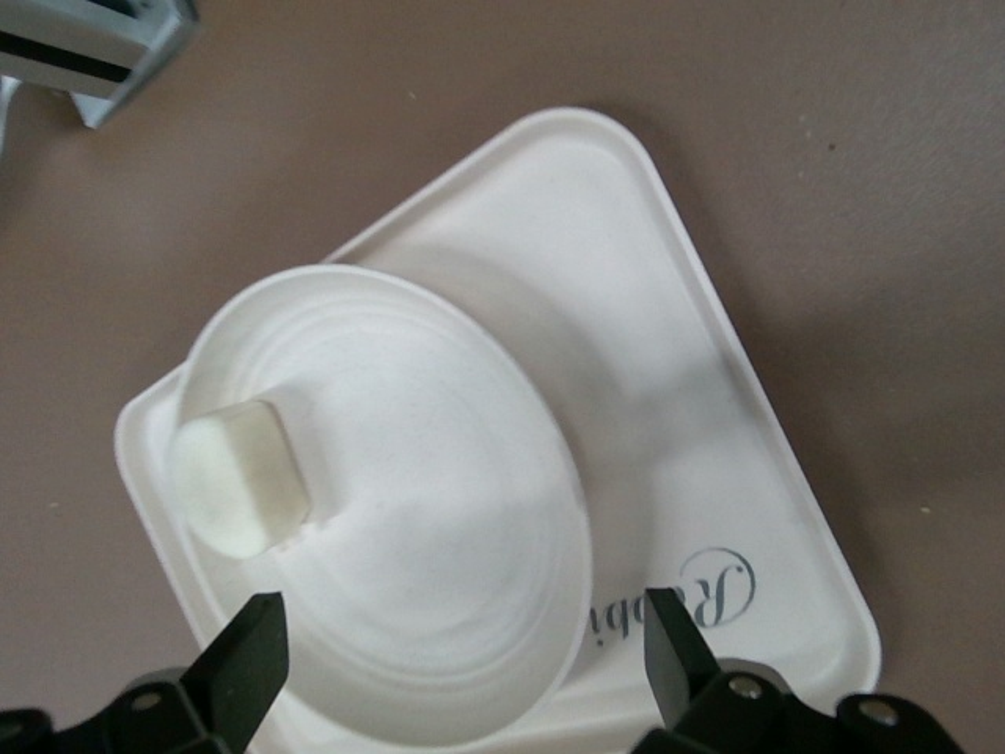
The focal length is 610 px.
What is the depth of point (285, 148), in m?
0.250
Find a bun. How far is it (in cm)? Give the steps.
Pixel: (237, 473)
Endpoints: (209, 411), (263, 550)
Span in the image = √((263 - 209)² + (550 - 411)²) = 149 px
Actual span ≈ 5.9 cm
Depth = focal length × actual span / span in the image = 610 × 5.9 / 149 = 24.2 cm
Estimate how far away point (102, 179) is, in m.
0.299
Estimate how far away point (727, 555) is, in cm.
20.3
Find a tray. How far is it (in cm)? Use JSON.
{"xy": [691, 395], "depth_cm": 19.8}
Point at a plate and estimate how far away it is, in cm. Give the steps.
Pixel: (442, 550)
Endpoints: (213, 318), (546, 695)
Span in the image = √((546 - 213)² + (695 - 318)²) = 503 px
Actual span ≈ 18.6 cm
Depth = focal length × actual span / span in the image = 610 × 18.6 / 503 = 22.6 cm
